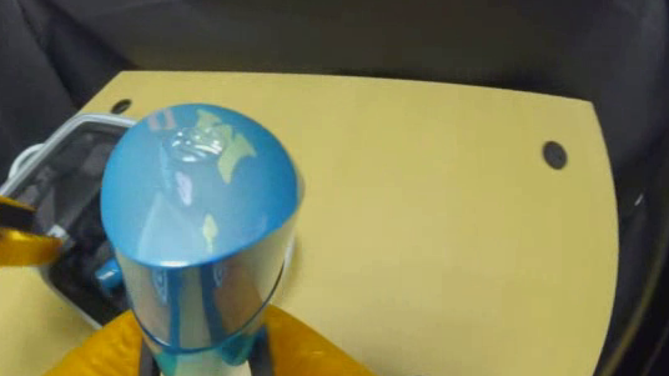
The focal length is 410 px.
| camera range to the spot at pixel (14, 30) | 58 centimetres |
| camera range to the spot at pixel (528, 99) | 60 centimetres |
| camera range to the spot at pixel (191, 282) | 6 centimetres |
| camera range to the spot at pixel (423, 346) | 40 centimetres |
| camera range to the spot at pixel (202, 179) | 6 centimetres |
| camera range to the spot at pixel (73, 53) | 68 centimetres |
